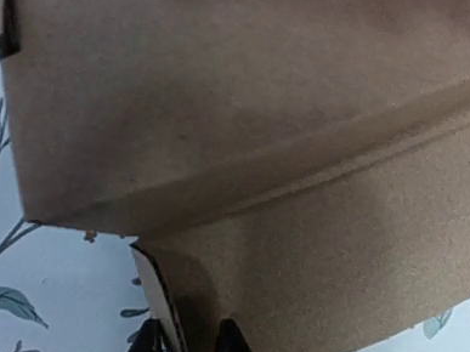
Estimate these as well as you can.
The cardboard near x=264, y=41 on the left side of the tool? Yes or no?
No.

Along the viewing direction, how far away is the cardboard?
6.3 centimeters.

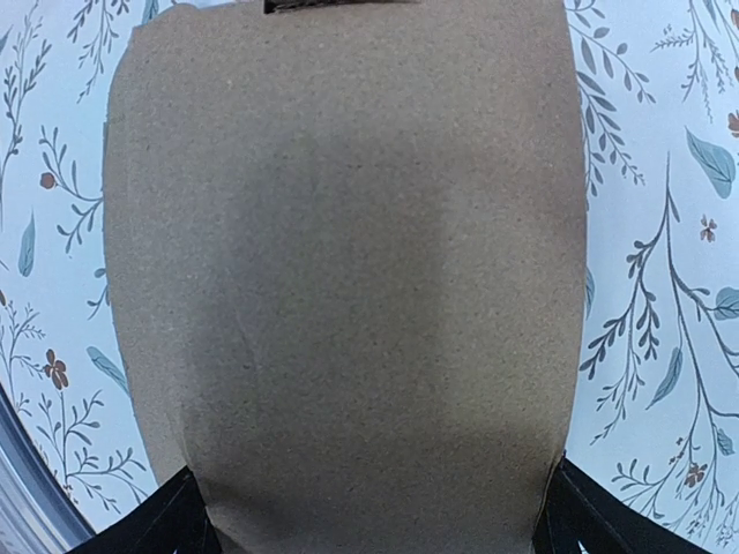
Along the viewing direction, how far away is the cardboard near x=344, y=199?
6.7 centimeters.

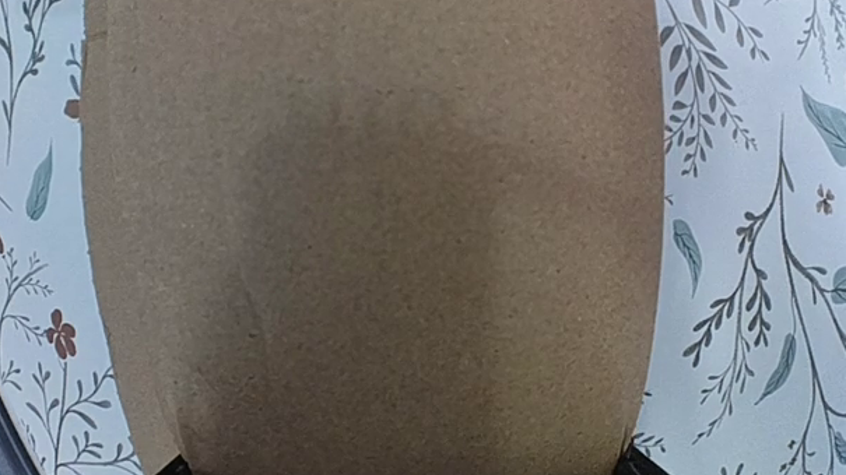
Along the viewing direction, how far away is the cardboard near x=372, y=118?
6.7 centimeters.

